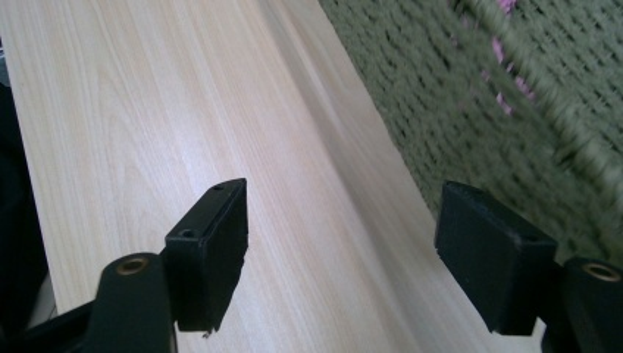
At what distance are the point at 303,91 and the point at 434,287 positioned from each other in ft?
0.493

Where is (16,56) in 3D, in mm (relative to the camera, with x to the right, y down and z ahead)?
(-234, -95, 253)

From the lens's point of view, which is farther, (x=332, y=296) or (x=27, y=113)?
(x=27, y=113)

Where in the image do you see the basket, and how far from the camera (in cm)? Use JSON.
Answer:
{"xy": [472, 111], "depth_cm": 11.9}

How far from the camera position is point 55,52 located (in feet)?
0.822

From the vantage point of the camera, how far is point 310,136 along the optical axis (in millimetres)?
214

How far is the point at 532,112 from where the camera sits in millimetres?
92

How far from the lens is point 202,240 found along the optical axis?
6.8 cm

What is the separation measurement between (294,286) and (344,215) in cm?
5.2

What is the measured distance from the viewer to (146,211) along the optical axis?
21.1 cm

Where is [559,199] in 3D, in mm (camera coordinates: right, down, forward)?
(73, 7, 93)

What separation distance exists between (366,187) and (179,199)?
0.402ft

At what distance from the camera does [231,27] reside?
0.793 feet

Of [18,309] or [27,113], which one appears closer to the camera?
[27,113]

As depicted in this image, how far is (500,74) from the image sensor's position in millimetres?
98

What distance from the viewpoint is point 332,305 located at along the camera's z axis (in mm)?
187

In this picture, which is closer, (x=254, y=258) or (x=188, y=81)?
(x=254, y=258)
